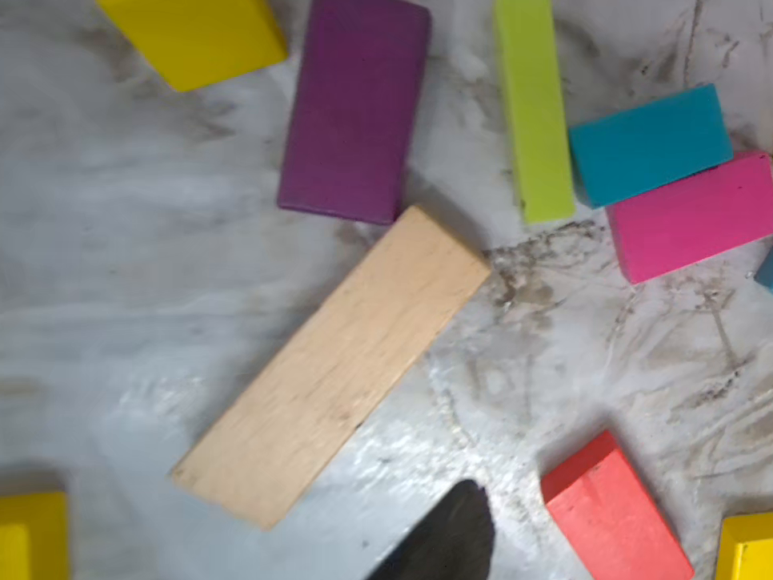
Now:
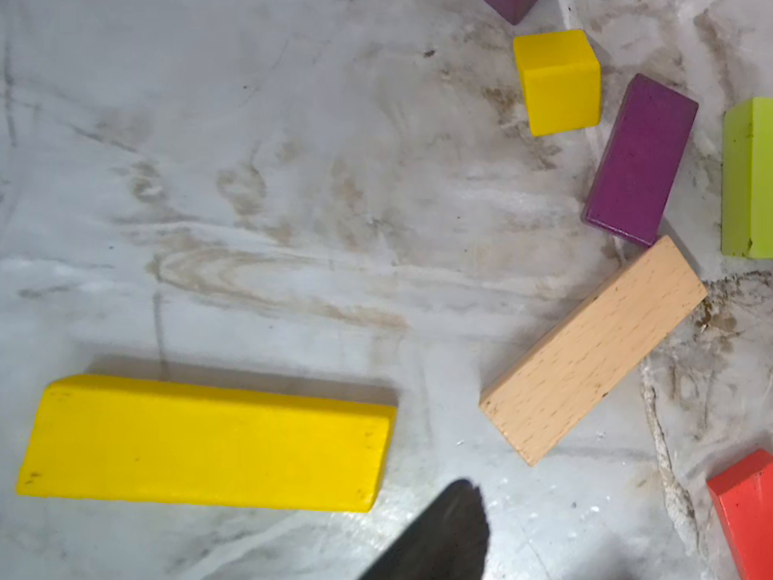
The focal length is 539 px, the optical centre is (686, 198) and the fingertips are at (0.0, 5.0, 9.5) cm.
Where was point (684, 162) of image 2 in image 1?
[433, 96]
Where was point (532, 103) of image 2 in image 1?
[144, 44]
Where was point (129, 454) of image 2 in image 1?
out of view
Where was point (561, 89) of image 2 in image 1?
[184, 16]
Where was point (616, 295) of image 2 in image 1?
[348, 299]
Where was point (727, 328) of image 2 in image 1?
[542, 301]
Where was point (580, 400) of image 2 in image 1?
[323, 440]
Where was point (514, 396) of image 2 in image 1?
[218, 456]
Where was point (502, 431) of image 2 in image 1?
[211, 500]
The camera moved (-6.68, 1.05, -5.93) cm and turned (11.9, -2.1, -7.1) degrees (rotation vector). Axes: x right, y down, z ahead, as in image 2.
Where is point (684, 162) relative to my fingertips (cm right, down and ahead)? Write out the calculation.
In image 1: (433, 96)
Lens distortion: small
With the camera's turn undone = (433, 96) rotated by (-11.9, 2.1, 7.1) degrees = (469, 182)
Disparity in x = 469 - 684 = -215 px
Pixels from centre = 469 - 686 = -217 px
Depth = (focal length * move right - pixels from centre * move ahead) / disparity = (539 * (-6.68) - (-217) * (-5.93)) / (-215) = (-3600.52 - 1286.81) / (-215) = -4887.33 / (-215) = 22.7 cm
Right of the camera = (x - centre x) * depth / focal length = (684 - 686) * 22.7 / 539 = -0.1 cm
Down from the camera = (y - centre y) * depth / focal length = (162 - 198) * 22.7 / 539 = -1.5 cm
From the fingertips = (right, down, depth) - fingertips = (-0.1, -1.5, 22.7) - (0.0, 5.0, 9.5) = (-0.1, -6.5, 13.2) cm
Would the fingertips close on that exact spot? no
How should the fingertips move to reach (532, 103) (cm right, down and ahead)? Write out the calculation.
In image 1: (144, 44)
Lens distortion: small
With the camera's turn undone = (144, 44) rotated by (-11.9, 2.1, 7.1) degrees = (220, 104)
Disparity in x = 220 - 532 = -312 px
Pixels from centre = 220 - 686 = -466 px
Depth = (focal length * move right - pixels from centre * move ahead) / disparity = (539 * (-6.68) - (-466) * (-5.93)) / (-312) = (-3600.52 - 2763.38) / (-312) = -6363.9 / (-312) = 20.4 cm
Right of the camera ~ -5.8 cm
Down from the camera ~ -3.3 cm
From the fingertips = (right, down, depth) - fingertips = (-5.8, -3.3, 20.4) - (0.0, 5.0, 9.5) = (-5.8, -8.3, 10.9) cm
Would the fingertips close on that exact spot? no
